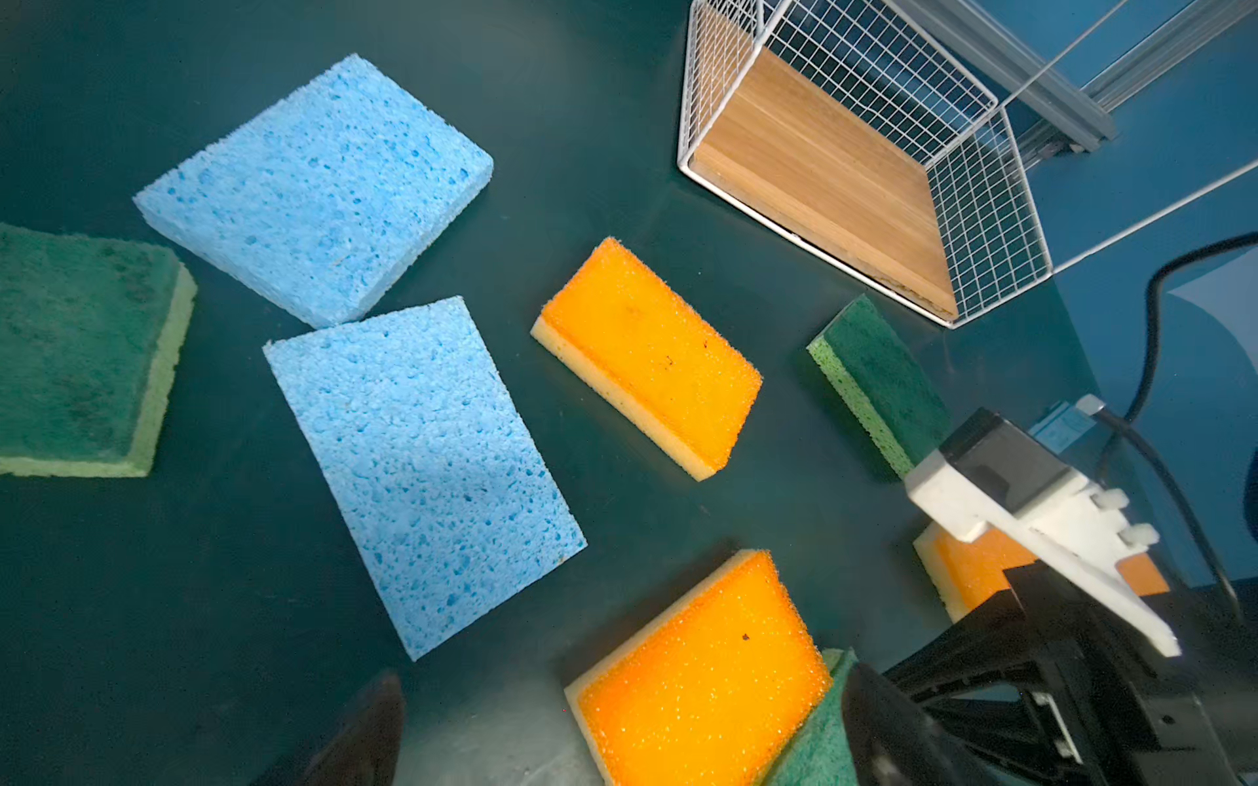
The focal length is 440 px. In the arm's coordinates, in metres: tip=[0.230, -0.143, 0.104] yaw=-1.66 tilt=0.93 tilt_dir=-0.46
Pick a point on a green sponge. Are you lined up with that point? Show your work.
Green sponge: pixel (858, 350)
Going straight down, the gripper lands at: (517, 633)
Error right in the picture ≈ 0.211 m
Error up in the picture ≈ 0.157 m
Picture right, in the arm's axes = (cos(yaw), sin(yaw)) = (cos(-1.66), sin(-1.66)) = (-0.089, -0.996)
Picture up, in the arm's axes = (-sin(yaw), cos(yaw)) = (0.996, -0.089)
Move = error right × picture right + error up × picture up = 0.211 × (-0.089, -0.996) + 0.157 × (0.996, -0.089) = (0.138, -0.224) m
Goal = tip + move = (0.230, -0.143) + (0.138, -0.224) = (0.368, -0.367) m
Distance to move = √(0.138² + (-0.224)²) = 0.263 m
Lined up (within 0.02 m)? 0.263 ≥ 0.02, so no
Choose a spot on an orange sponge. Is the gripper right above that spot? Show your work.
Orange sponge: pixel (696, 702)
Going straight down, the gripper lands at: (517, 633)
Error right in the picture ≈ 0.069 m
Error up in the picture ≈ -0.025 m
Picture right, in the arm's axes = (cos(yaw), sin(yaw)) = (cos(-1.66), sin(-1.66)) = (-0.089, -0.996)
Picture up, in the arm's axes = (-sin(yaw), cos(yaw)) = (0.996, -0.089)
Move = error right × picture right + error up × picture up = 0.069 × (-0.089, -0.996) + (-0.025) × (0.996, -0.089) = (-0.031, -0.066) m
Goal = tip + move = (0.230, -0.143) + (-0.031, -0.066) = (0.199, -0.209) m
Distance to move = √((-0.031)² + (-0.066)²) = 0.073 m
Lined up (within 0.02 m)? 0.073 ≥ 0.02, so no
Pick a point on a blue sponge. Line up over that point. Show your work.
Blue sponge: pixel (312, 203)
Going straight down, the gripper lands at: (517, 633)
Error right in the picture ≈ -0.100 m
Error up in the picture ≈ 0.153 m
Picture right, in the arm's axes = (cos(yaw), sin(yaw)) = (cos(-1.66), sin(-1.66)) = (-0.089, -0.996)
Picture up, in the arm's axes = (-sin(yaw), cos(yaw)) = (0.996, -0.089)
Move = error right × picture right + error up × picture up = -0.100 × (-0.089, -0.996) + 0.153 × (0.996, -0.089) = (0.161, 0.086) m
Goal = tip + move = (0.230, -0.143) + (0.161, 0.086) = (0.391, -0.057) m
Distance to move = √(0.161² + 0.086²) = 0.183 m
Lined up before the move (within 0.02 m)? 0.183 ≥ 0.02, so no
